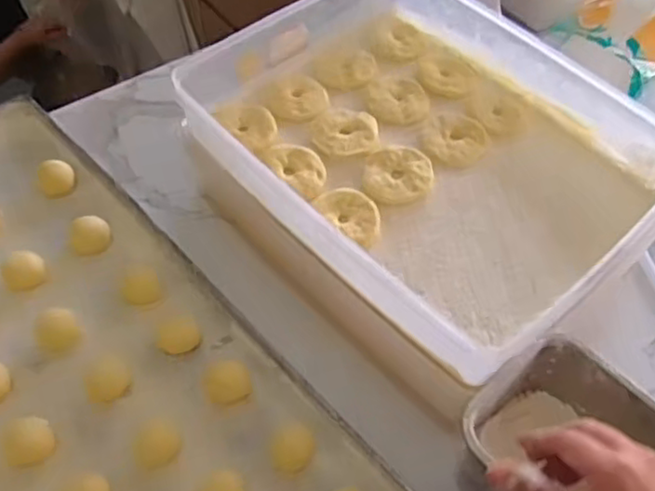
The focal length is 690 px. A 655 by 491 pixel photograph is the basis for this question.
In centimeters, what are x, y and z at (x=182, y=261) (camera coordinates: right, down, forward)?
(-12.3, 1.4, 61.1)

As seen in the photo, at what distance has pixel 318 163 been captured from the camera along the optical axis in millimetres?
592

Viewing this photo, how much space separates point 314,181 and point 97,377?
231mm

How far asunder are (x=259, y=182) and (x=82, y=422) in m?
0.224

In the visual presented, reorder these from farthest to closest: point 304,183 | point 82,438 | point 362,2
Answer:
point 362,2 > point 304,183 > point 82,438

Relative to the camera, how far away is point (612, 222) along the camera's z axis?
580 millimetres

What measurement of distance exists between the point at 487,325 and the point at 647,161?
0.218m

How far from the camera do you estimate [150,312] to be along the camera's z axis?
582 mm

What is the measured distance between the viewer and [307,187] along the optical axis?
1.909 feet

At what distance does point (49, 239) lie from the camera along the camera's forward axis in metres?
0.623

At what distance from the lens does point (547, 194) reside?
590 millimetres

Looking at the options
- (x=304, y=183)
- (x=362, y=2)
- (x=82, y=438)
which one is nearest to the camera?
(x=82, y=438)

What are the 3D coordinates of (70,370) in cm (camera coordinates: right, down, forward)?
(-19.7, 9.7, 55.3)

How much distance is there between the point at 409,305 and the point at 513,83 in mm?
294

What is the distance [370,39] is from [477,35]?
0.107 m

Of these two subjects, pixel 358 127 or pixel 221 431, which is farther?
pixel 358 127

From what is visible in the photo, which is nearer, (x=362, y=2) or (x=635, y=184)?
(x=635, y=184)

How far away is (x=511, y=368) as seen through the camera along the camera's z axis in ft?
1.556

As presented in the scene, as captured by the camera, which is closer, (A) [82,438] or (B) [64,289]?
(A) [82,438]

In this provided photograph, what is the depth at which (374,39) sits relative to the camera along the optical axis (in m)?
0.695

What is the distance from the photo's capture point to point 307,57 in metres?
0.666

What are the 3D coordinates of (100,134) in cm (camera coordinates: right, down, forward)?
(-22.3, -11.1, 71.3)

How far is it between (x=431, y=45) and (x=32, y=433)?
497mm
